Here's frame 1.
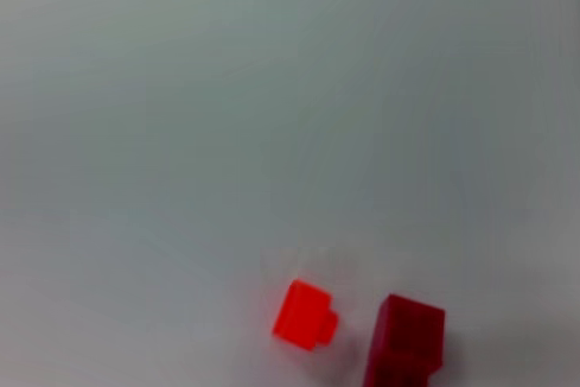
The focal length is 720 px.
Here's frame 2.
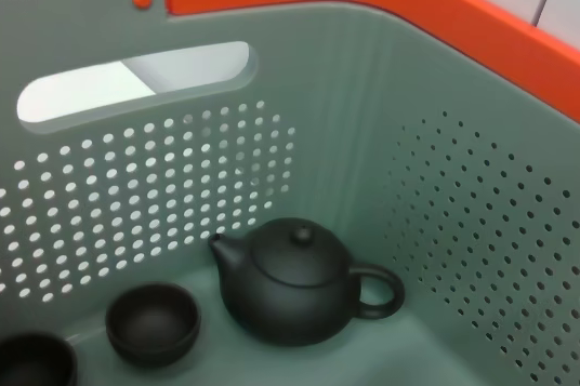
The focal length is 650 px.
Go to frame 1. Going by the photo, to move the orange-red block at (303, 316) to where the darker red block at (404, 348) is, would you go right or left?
right
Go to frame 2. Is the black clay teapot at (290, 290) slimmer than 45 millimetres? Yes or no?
no
